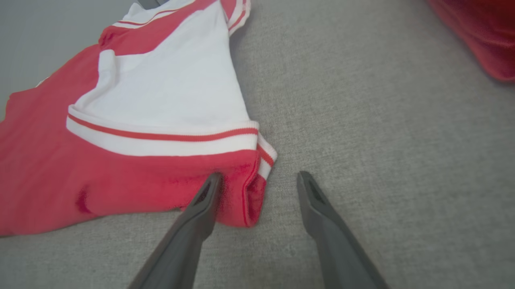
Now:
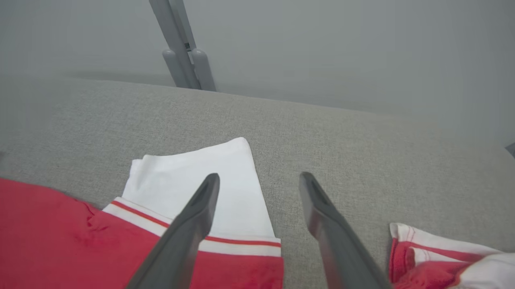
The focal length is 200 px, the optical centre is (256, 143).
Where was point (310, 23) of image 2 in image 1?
out of view
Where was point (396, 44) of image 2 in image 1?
out of view
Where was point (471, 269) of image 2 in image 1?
out of view
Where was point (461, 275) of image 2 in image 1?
out of view
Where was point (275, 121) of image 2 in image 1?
out of view
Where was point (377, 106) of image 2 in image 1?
out of view
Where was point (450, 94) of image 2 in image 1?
out of view
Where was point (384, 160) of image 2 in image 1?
out of view
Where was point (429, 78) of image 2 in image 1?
out of view
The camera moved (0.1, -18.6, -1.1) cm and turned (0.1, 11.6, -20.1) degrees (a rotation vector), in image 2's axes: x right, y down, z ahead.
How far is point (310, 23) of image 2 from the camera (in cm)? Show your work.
Same point in image 1: out of view, so can't triangulate
Estimated depth ≈ 38.9 cm
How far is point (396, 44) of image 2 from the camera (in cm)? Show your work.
Same point in image 1: out of view, so can't triangulate
Estimated depth ≈ 38.1 cm
